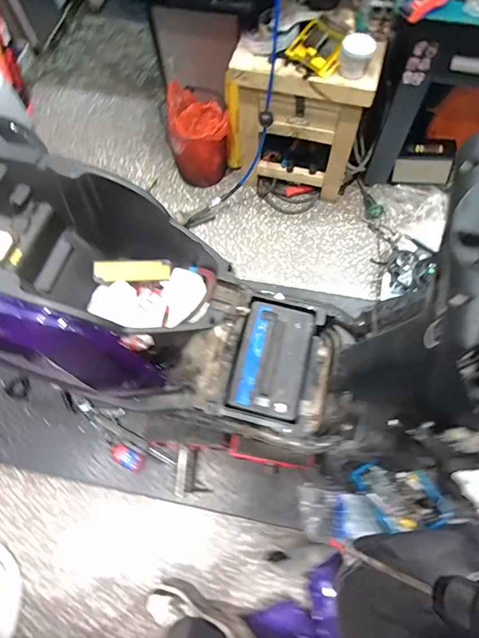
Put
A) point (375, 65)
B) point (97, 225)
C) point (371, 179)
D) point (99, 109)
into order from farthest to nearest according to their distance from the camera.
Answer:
point (99, 109)
point (371, 179)
point (375, 65)
point (97, 225)

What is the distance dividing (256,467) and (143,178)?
4.378ft

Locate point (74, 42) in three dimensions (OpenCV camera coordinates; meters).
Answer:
(-0.869, -1.455, 2.035)

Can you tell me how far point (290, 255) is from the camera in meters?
1.632

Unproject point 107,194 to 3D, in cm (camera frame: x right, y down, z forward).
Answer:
(-25.3, -23.8, 73.9)

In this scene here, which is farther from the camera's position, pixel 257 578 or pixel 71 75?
pixel 71 75

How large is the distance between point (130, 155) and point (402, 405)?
1628 mm

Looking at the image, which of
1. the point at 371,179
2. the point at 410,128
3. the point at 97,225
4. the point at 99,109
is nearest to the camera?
the point at 97,225

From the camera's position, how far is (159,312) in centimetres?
83.3

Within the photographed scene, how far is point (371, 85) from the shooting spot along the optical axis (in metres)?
1.119

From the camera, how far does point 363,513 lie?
1077 millimetres

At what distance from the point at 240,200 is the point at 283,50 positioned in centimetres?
63.6

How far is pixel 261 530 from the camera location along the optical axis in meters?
1.228

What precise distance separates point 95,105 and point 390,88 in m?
1.394

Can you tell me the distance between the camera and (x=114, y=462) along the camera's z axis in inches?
45.30

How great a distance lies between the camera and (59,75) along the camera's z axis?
1974 mm

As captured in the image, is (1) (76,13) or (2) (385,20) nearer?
(2) (385,20)

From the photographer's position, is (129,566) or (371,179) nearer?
(129,566)

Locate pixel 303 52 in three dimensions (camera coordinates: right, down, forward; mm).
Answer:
(185, -765, 1110)

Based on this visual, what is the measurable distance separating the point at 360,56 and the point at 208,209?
0.802 meters

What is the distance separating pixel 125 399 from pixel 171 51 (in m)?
1.296

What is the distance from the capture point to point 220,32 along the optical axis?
1301 mm

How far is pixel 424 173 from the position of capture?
156.6 cm
